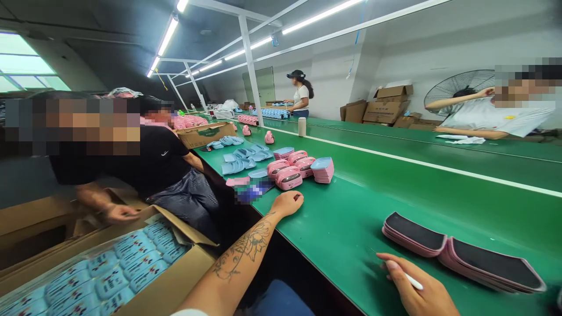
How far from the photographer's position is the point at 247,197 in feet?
1.794

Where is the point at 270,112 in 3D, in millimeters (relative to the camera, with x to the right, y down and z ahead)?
(-148, -861, 1939)

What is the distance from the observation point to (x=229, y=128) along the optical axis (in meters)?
1.146

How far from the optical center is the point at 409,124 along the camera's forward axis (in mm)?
2497

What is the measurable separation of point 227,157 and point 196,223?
0.508 meters

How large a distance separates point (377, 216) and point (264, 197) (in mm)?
396

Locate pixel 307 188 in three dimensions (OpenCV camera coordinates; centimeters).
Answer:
(11.2, 16.8, 58.5)

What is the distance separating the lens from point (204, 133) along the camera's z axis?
1046 millimetres

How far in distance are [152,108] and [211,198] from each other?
1.108 m

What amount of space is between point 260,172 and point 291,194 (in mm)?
257

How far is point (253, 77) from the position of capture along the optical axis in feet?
4.087

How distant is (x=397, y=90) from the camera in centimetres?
213.9

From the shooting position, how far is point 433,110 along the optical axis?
3.807ft

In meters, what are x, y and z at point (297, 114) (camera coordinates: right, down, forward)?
(0.255, -0.898, 2.105)

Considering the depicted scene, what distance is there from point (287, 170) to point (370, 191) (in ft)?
1.186

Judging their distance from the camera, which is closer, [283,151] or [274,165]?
[274,165]

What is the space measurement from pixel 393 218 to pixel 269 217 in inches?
13.79

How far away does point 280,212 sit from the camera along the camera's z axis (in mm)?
436

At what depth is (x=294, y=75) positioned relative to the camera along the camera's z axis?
1.776 meters
